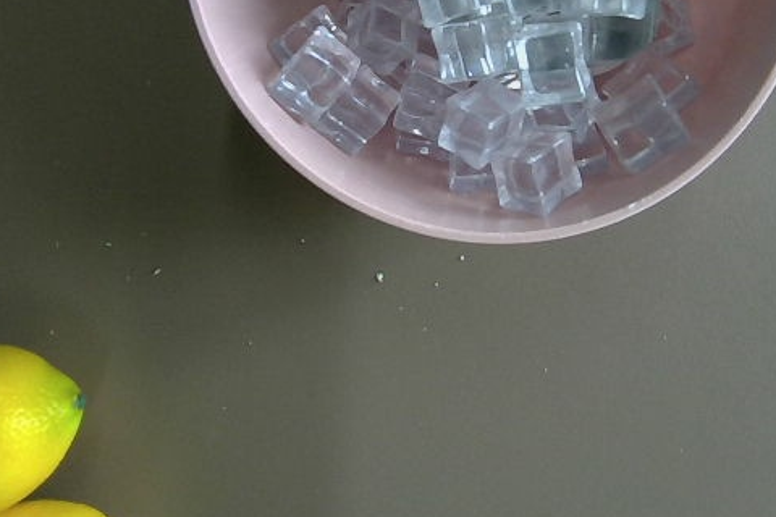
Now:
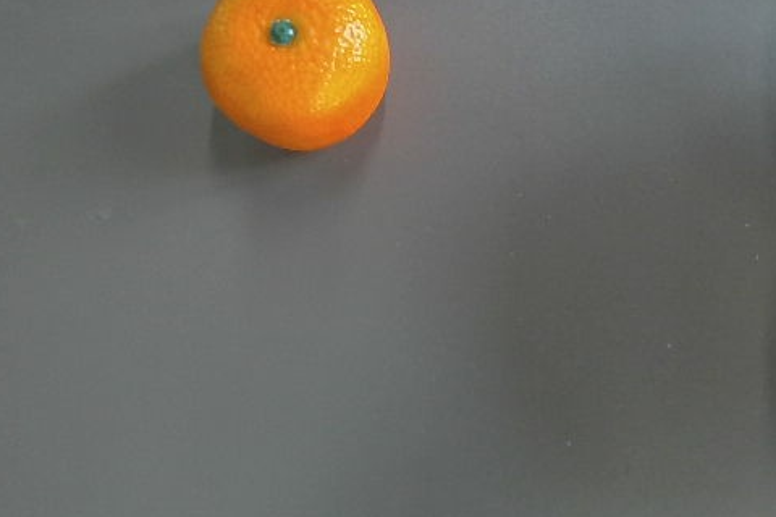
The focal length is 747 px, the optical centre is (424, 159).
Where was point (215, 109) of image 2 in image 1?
out of view
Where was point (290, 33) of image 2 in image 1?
out of view
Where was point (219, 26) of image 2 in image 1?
out of view
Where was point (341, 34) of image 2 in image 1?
out of view
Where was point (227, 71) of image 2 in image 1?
out of view
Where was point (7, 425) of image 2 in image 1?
out of view
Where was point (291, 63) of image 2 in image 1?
out of view
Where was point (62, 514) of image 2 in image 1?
out of view
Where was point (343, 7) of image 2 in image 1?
out of view
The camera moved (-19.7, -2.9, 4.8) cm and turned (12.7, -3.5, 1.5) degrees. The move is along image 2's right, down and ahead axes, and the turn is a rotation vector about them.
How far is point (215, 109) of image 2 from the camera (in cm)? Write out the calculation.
In image 1: out of view, so can't triangulate
Depth by eye ≈ 32.0 cm
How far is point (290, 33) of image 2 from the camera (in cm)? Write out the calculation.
In image 1: out of view, so can't triangulate
Depth by eye ≈ 26.6 cm
